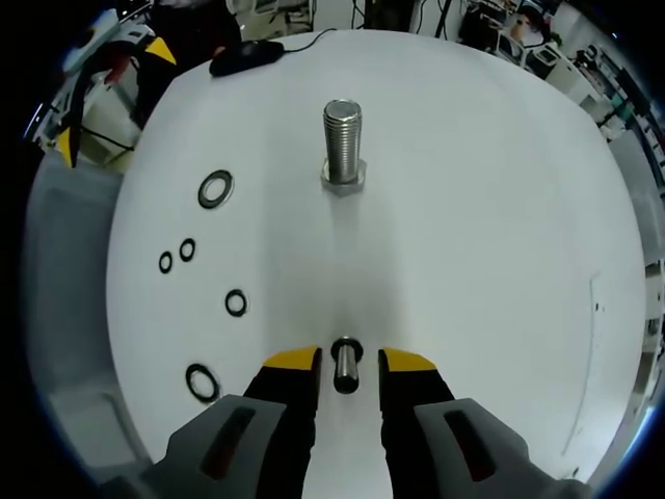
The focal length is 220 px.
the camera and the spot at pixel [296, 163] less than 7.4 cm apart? no
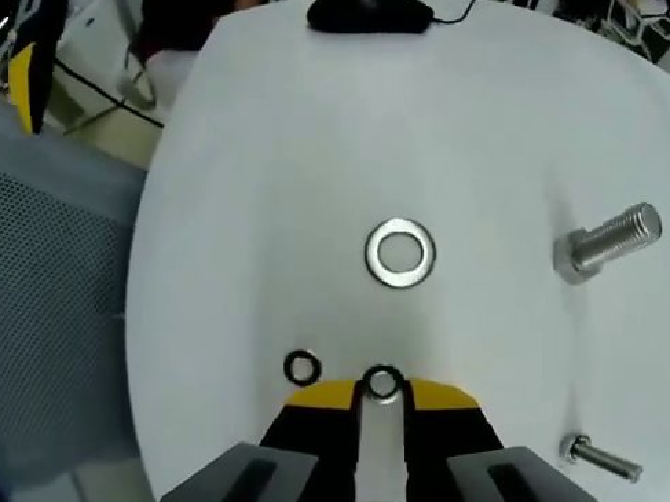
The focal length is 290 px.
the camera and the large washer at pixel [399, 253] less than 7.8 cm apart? no
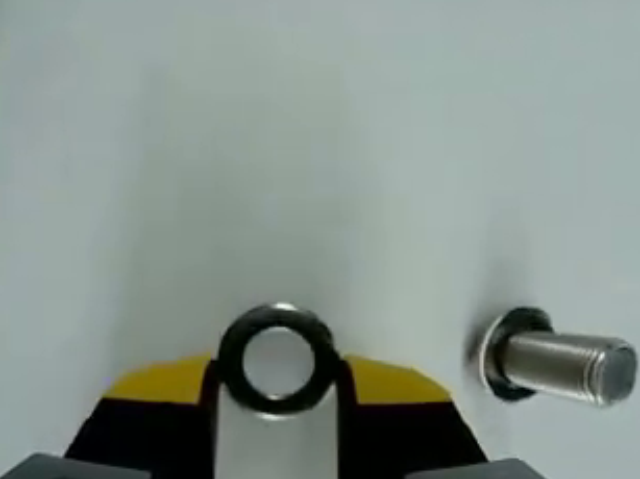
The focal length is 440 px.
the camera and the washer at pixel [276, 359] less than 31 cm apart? yes
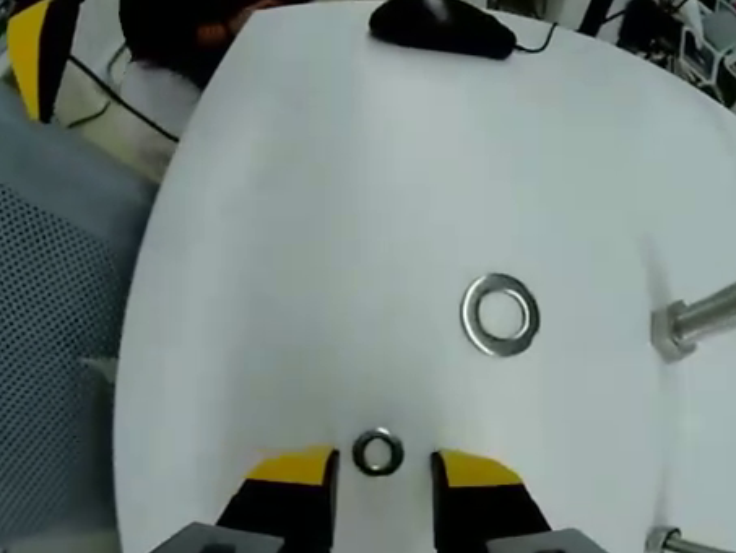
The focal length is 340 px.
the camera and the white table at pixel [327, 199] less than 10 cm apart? no
